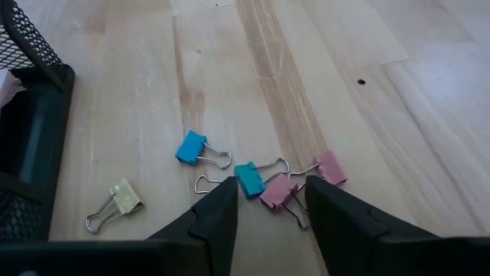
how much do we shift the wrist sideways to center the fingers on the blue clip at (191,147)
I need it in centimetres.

3.4 centimetres to the left to line up with the blue clip at (191,147).

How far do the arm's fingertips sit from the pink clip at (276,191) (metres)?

Estimated at 0.012 metres.

